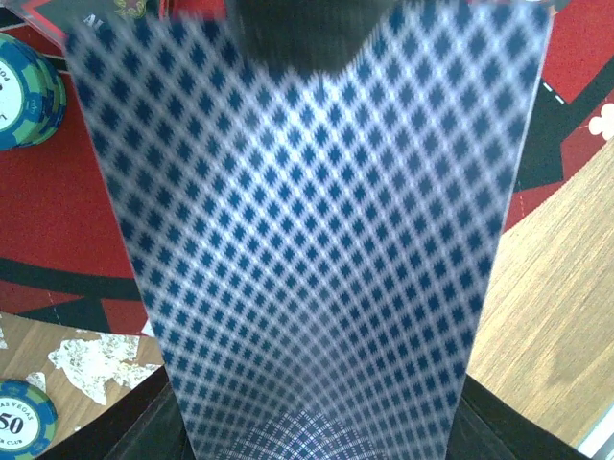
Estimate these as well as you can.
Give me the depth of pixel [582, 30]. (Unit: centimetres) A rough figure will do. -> 15 centimetres
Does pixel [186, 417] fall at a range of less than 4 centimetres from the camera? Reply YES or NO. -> NO
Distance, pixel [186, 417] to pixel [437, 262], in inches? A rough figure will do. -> 2 inches
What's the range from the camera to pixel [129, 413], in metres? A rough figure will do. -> 0.06 metres
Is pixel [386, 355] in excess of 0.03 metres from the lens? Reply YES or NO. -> YES
